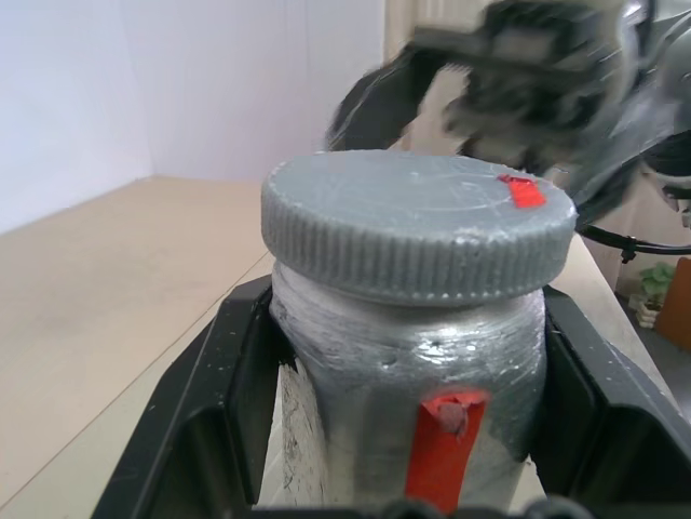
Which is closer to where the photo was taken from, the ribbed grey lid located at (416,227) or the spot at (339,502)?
The ribbed grey lid located at (416,227)
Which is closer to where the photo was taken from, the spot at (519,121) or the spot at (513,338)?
The spot at (513,338)
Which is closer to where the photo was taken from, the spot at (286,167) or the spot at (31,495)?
The spot at (286,167)
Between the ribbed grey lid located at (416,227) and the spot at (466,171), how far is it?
Around 1.1 inches
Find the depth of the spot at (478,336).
Around 2.4 inches
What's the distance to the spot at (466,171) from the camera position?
Around 3.2 inches
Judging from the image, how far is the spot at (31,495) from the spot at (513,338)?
Around 10.7 inches
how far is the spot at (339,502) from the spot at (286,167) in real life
Around 2.5 inches
